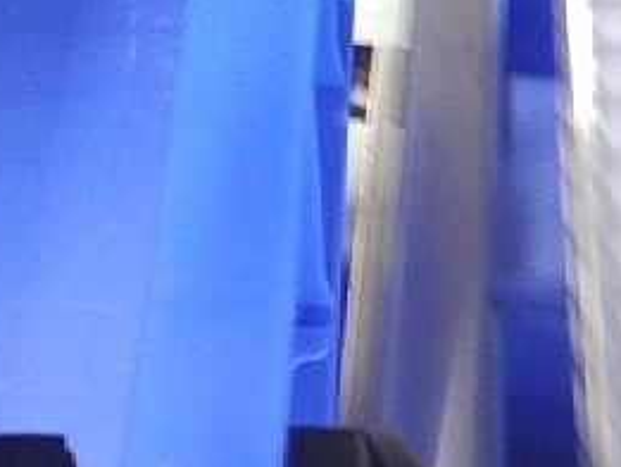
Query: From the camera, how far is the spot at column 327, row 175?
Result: 25 cm
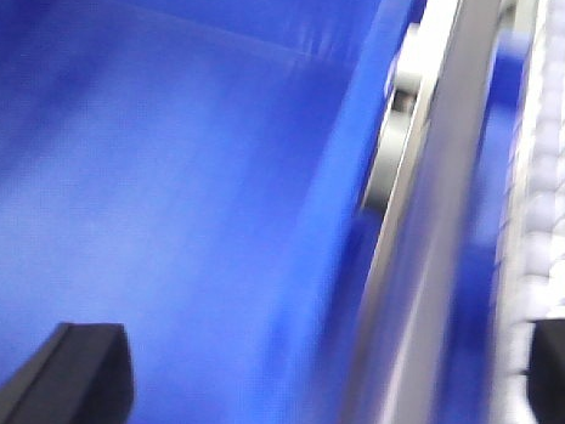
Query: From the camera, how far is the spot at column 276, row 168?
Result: 43 cm
